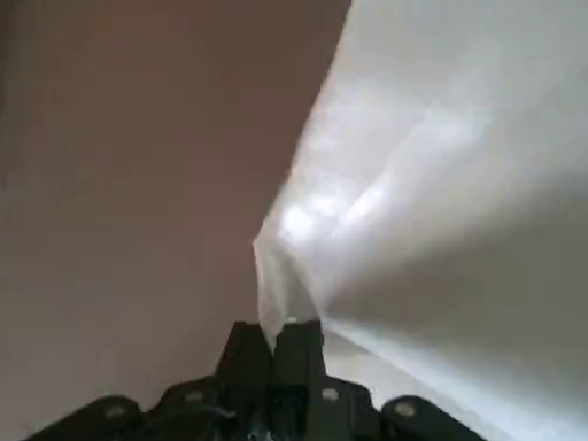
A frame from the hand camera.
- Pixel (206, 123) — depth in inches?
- Approx. 8.2in
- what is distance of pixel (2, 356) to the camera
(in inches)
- Approx. 24.4in
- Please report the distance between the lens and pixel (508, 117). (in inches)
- Approx. 5.1in
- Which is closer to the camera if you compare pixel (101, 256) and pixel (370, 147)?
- Pixel (370, 147)
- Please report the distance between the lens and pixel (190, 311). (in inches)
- Approx. 11.3in
